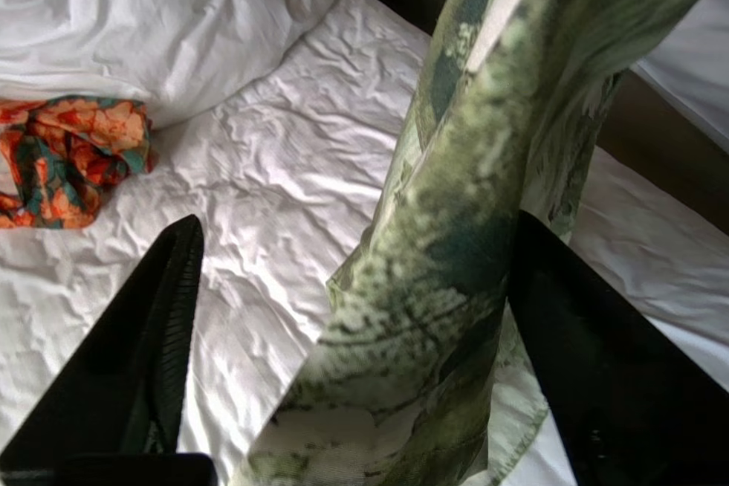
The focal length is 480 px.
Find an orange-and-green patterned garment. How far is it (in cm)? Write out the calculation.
Pixel: (73, 140)
Opposite edges: (24, 101), (26, 226)
Size in the image = sqrt((26 - 24)^2 + (226 - 101)^2) = 125 px
Actual size: about 20.9 cm
Depth = focal length * actual size / size in the image = 480 * 20.9 / 125 = 80.3 cm
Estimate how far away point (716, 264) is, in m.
0.612
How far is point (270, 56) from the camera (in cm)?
91.9
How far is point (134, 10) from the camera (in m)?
0.782
